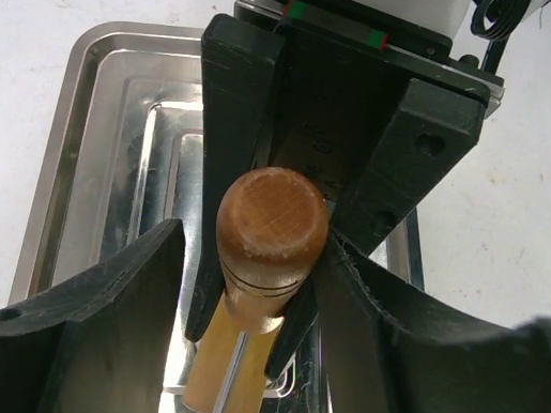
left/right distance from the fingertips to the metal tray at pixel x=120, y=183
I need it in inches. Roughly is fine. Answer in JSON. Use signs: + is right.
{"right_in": -4}
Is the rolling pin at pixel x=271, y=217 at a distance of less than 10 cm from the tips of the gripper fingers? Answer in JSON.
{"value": true}
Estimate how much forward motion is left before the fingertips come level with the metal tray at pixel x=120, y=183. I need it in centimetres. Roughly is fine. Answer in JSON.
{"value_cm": 12}
